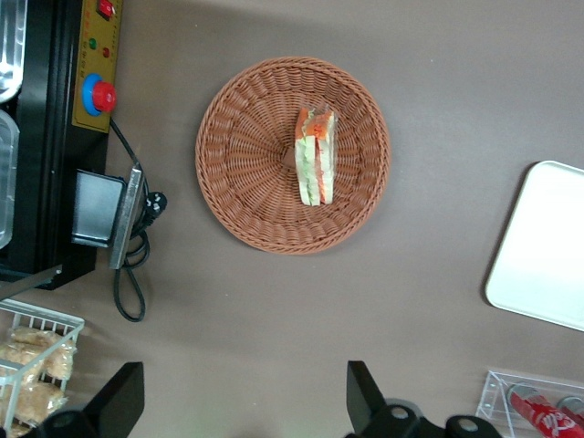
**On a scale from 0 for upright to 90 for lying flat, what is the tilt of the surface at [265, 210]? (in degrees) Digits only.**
84

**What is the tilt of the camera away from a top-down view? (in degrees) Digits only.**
7

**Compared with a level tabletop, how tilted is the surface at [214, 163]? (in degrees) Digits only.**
57

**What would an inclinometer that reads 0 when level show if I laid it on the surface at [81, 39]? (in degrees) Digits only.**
87

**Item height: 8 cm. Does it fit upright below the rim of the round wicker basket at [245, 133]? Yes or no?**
No

